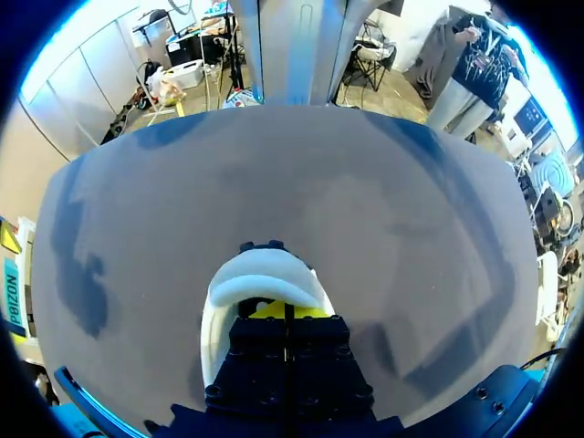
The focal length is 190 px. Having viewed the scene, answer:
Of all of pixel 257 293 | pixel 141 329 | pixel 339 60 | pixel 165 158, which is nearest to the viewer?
pixel 257 293

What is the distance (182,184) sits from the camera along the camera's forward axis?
218 mm

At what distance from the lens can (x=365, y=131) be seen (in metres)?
0.26

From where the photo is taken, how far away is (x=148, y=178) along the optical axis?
0.724 feet

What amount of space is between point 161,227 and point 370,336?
0.891 feet

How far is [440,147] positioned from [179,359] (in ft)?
1.73

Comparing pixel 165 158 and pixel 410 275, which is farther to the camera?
pixel 165 158

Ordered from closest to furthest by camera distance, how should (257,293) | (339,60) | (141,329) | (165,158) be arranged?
(257,293)
(141,329)
(165,158)
(339,60)

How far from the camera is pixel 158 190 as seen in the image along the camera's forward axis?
21.5 centimetres

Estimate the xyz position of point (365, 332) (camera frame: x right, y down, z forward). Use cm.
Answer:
(7.9, 11.5, 16.9)

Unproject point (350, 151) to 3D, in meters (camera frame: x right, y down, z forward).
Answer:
(0.084, -0.100, 0.245)

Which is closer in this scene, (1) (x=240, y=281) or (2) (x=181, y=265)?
(1) (x=240, y=281)

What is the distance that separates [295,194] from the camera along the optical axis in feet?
0.72

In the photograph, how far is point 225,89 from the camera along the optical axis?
1.42 metres

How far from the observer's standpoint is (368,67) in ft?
5.04

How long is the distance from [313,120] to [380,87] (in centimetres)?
217.2

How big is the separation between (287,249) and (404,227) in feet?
0.48

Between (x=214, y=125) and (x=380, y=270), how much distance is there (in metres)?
0.30

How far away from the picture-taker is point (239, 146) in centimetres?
24.0

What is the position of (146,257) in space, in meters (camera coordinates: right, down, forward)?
(-0.175, 0.042, 0.184)

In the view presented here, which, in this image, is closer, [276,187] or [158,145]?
[276,187]

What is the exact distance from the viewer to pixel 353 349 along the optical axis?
0.16 m

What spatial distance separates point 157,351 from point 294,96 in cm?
69.7
